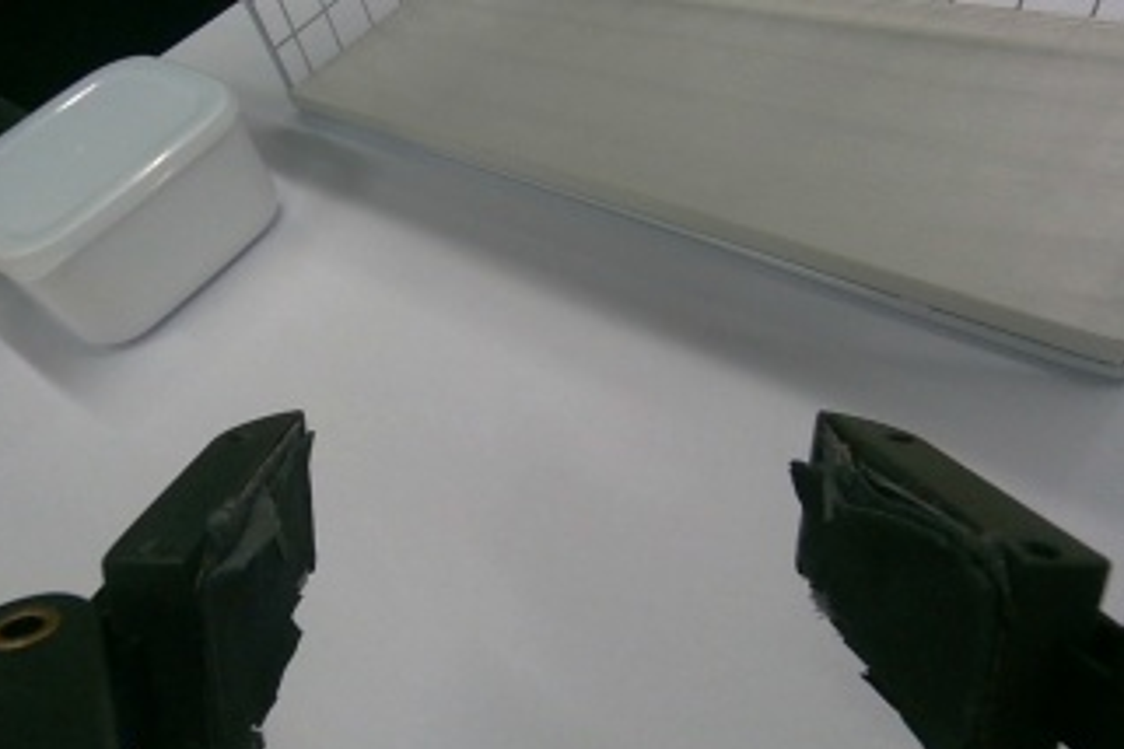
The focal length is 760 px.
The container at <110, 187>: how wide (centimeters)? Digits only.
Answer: 11.5
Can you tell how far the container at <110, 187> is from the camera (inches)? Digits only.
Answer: 11.9
